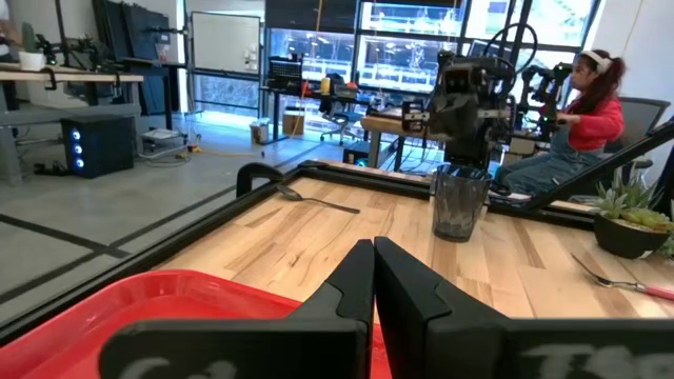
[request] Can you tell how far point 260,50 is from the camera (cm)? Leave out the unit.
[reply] 432.5
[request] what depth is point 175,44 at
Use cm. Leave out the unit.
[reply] 440.9
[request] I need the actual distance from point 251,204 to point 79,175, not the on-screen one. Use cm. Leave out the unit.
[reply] 335.9
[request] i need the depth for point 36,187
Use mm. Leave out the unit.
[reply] 2803
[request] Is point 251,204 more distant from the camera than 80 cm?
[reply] No.
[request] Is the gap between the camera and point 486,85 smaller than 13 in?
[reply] No.
